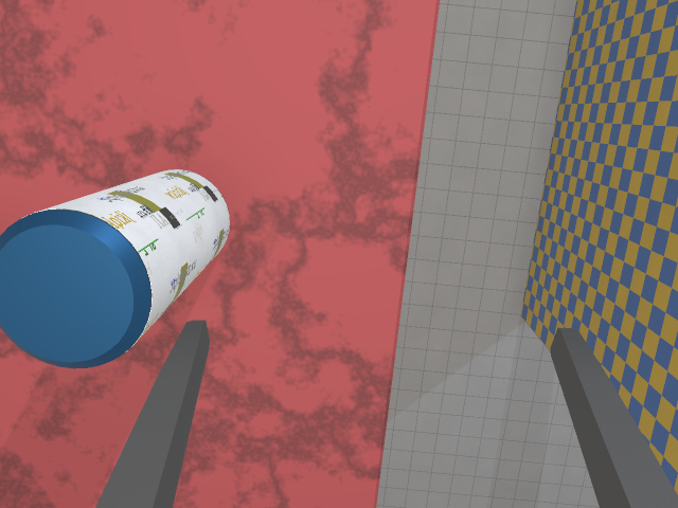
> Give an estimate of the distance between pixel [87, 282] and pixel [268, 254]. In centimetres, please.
around 14.1 cm
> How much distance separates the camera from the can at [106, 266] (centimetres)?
around 17.9 cm
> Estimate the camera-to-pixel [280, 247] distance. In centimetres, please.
around 31.5 cm
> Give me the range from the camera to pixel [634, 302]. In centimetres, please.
around 65.2 cm
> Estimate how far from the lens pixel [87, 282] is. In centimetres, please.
around 18.0 cm
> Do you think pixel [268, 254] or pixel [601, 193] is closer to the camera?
pixel [268, 254]
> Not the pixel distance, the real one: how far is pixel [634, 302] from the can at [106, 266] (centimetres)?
around 62.2 cm
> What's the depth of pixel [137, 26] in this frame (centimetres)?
around 28.9 cm
